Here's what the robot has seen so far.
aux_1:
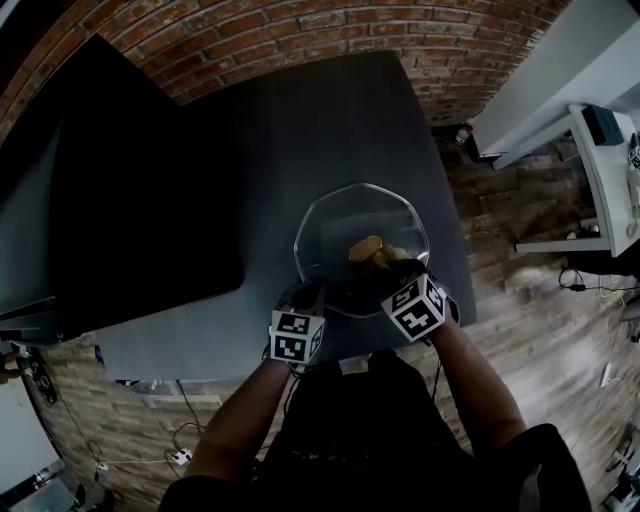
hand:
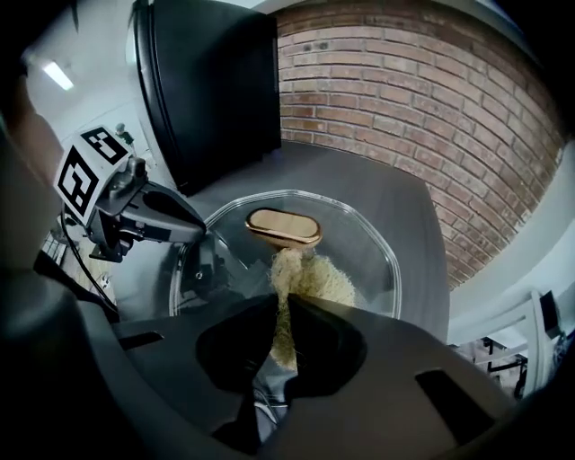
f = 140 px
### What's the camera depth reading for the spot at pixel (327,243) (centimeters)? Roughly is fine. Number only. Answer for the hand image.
19

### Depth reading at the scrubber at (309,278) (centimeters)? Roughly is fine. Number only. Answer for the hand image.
11

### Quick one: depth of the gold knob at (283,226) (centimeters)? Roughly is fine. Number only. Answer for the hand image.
12

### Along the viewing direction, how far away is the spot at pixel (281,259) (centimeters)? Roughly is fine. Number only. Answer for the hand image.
12

